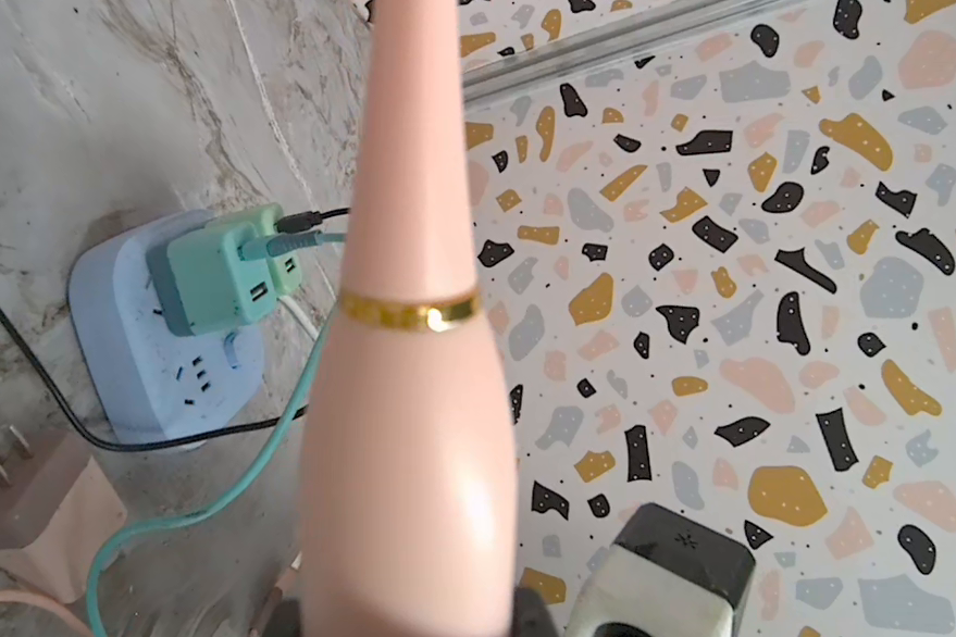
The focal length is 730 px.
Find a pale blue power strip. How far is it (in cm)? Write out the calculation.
Location: (172, 383)
Edge pixels: (128, 232), (205, 430)
Apparent size = sqrt((205 - 128)**2 + (430 - 232)**2) = 212 px
True size ~ 9.3 cm
Depth = focal length * true size / apparent size = 730 * 9.3 / 212 = 32.0 cm
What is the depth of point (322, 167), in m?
0.583
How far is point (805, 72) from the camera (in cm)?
80.6
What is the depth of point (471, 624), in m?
0.069
